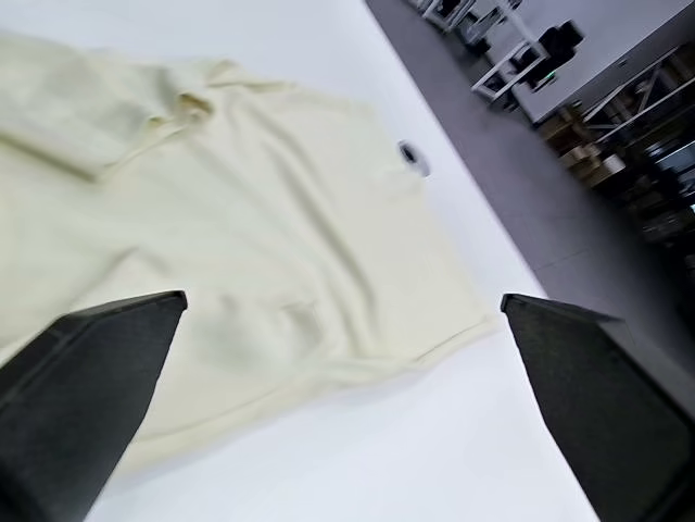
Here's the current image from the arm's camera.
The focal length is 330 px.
What's the additional depth of the surface at x=189, y=83 compared with the surface at x=599, y=337? Answer: About 192 mm.
Roughly how far is the surface at x=80, y=239 from the surface at x=189, y=83 in the actual scene? Answer: My estimate is 162 mm.
Depth of the surface at x=312, y=356 from the viewer? Answer: That's 212 mm.
please estimate depth for the surface at x=573, y=357 Answer: Looks like 70 mm.
Distance, the surface at x=332, y=271 to the surface at x=37, y=152? Answer: About 185 mm, straight-line.
I want to know how far the surface at x=332, y=271 is from the camera. Answer: That's 259 mm.
